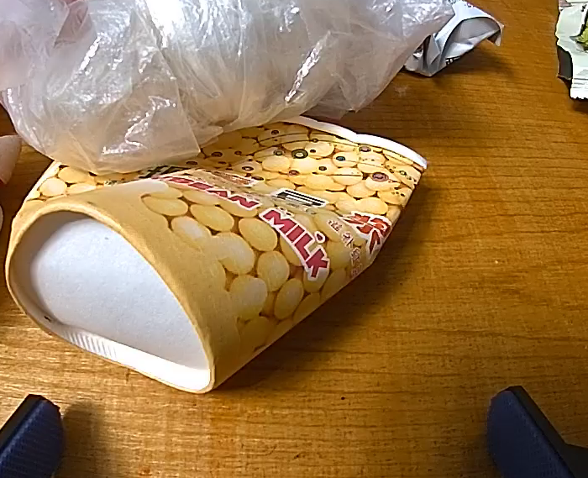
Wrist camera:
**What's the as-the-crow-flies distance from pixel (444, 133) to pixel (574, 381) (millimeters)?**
roughly 95 millimeters

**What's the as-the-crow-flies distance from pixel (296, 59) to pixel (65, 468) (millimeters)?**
roughly 110 millimeters

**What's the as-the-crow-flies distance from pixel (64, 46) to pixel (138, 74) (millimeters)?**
roughly 20 millimeters

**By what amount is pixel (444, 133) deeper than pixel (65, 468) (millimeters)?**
roughly 73 millimeters

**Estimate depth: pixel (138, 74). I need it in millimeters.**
roughly 107 millimeters

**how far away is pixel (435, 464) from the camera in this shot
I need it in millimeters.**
roughly 105 millimeters

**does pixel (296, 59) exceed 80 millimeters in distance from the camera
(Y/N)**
Y

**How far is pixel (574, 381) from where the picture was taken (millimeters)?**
roughly 117 millimeters

